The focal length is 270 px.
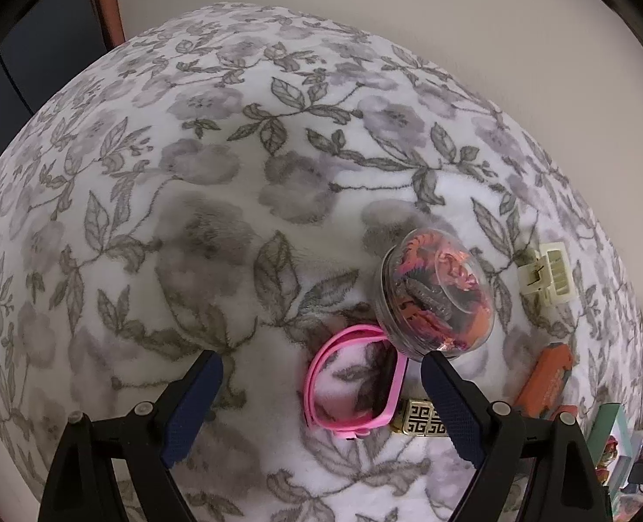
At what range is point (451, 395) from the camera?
3.12 inches

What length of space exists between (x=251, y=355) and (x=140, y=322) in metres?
0.07

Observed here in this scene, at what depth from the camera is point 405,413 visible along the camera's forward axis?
0.12m

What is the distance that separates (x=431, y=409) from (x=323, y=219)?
12.7 cm

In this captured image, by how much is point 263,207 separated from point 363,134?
10.3cm

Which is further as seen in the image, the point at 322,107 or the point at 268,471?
the point at 322,107

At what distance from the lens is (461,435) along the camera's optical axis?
66 millimetres

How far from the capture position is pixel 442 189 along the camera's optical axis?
18.7cm

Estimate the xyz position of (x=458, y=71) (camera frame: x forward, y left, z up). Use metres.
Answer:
(0.269, -0.192, 0.273)

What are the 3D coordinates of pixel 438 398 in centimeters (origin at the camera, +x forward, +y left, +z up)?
(8.9, -4.7, -5.4)

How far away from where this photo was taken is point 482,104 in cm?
25.2

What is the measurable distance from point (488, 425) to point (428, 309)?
0.06m

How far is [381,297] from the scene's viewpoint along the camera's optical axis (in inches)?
4.90

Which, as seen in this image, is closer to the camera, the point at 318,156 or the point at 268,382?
the point at 268,382

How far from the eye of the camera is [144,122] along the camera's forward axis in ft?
0.59

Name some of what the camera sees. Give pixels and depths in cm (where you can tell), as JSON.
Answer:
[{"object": "dark panel", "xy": [39, 61]}, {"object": "pink wristband", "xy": [352, 395], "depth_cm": 13.1}]

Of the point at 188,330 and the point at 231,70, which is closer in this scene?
the point at 188,330

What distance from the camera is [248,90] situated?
20.3 cm
